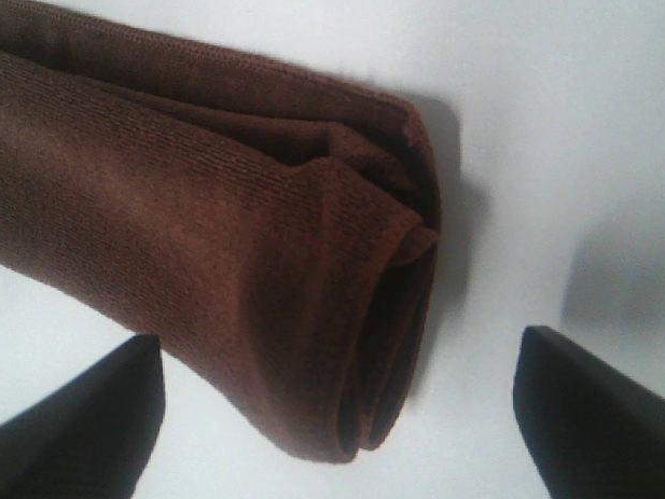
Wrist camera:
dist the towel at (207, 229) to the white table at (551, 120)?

The vector from the towel at (207, 229) to the white table at (551, 120) has a length of 0.096m.

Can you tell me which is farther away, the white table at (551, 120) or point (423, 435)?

Of the white table at (551, 120) and point (423, 435), the camera is farther from point (423, 435).

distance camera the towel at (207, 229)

From the lens, the towel at (207, 229) is about 0.154m away.

